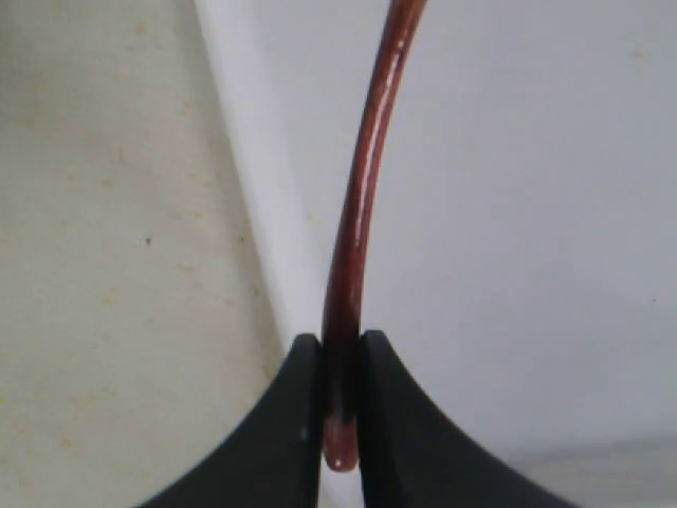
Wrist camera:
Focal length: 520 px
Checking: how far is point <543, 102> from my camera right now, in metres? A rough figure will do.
Measured from the camera, point <543, 102> is 0.17 m away.
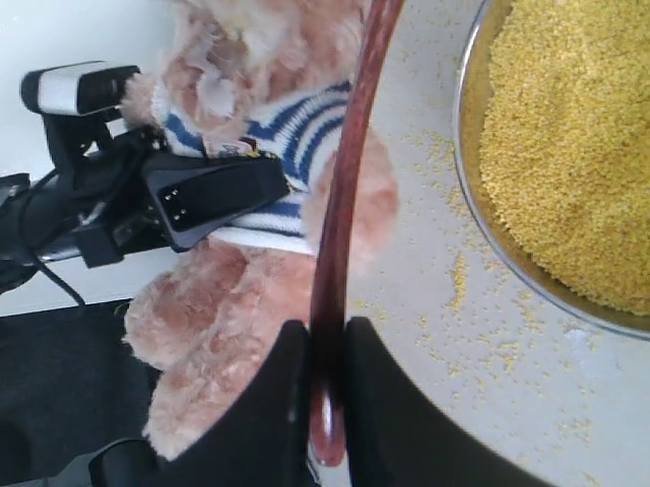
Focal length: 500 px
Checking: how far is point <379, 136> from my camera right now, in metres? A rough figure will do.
Measured from the camera, point <379, 136> is 0.36 m away.
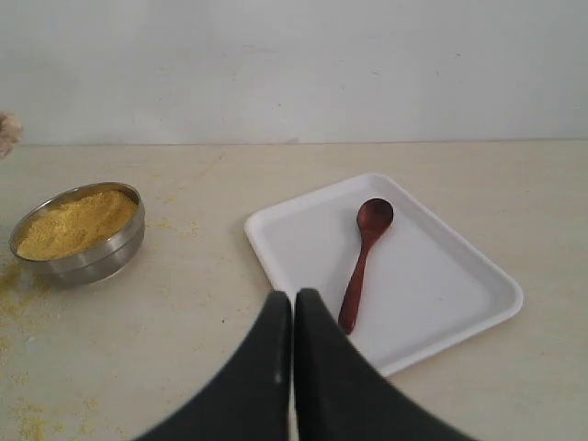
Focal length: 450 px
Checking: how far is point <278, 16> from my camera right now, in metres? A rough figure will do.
Measured from the camera, point <278, 16> is 0.59 m away.
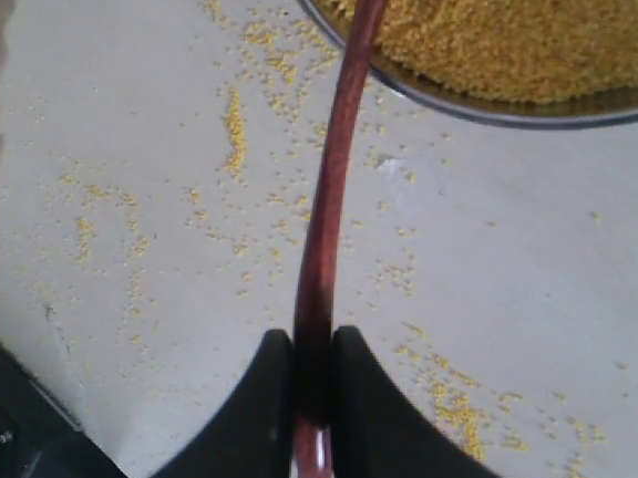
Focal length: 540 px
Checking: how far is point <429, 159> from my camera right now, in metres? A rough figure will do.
Measured from the camera, point <429, 159> is 0.20 m away.
